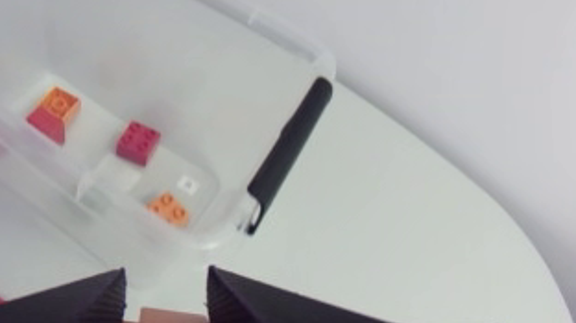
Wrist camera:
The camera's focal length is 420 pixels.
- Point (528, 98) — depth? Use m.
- It's roughly 0.483 m from the lens.
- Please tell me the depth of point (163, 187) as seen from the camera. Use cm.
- Somewhere near 37.4 cm.
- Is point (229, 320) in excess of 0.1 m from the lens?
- No.
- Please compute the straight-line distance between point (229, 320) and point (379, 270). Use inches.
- 14.6 in or so.
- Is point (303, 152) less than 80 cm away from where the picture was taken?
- Yes.
